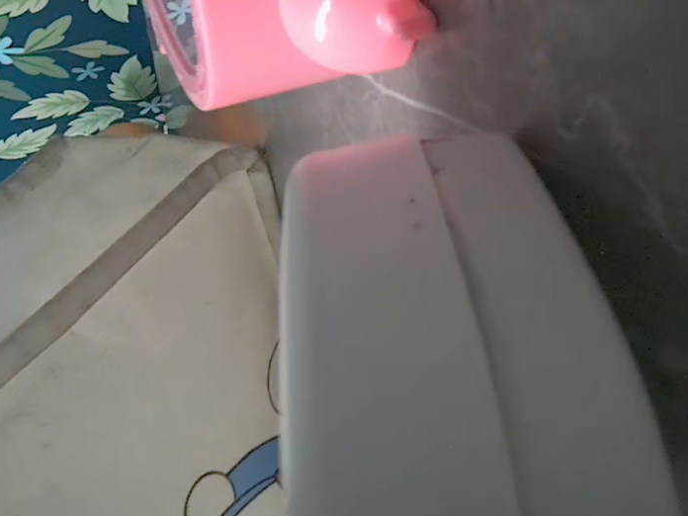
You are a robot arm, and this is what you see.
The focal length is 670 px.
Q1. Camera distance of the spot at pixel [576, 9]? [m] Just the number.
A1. 0.093

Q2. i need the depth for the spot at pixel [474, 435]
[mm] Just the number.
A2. 73

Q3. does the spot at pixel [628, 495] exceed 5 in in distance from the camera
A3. No.

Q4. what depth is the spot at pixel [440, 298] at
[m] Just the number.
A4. 0.083

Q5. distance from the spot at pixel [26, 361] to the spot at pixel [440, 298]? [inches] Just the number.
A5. 9.0

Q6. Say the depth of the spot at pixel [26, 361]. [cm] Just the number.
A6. 27.2

